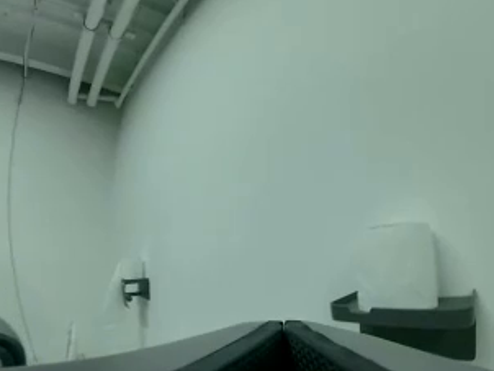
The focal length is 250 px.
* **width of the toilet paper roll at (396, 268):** 9.3 centimetres.
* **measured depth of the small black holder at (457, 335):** 26.5 centimetres.
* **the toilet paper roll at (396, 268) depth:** 26.3 centimetres.
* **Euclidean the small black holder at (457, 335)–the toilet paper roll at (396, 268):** 14.3 centimetres.
